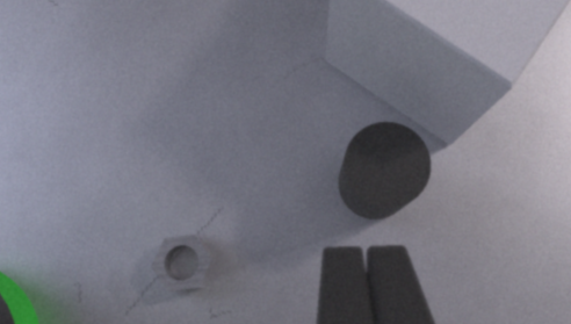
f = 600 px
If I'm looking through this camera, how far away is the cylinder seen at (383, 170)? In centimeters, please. 16.1 cm
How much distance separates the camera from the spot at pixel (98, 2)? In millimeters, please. 211 mm
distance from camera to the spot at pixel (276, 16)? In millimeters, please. 207 mm
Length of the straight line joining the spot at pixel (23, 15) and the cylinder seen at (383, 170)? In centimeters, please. 13.8 cm
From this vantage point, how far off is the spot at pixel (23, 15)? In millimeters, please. 211 mm
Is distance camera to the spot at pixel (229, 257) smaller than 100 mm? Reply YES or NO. NO
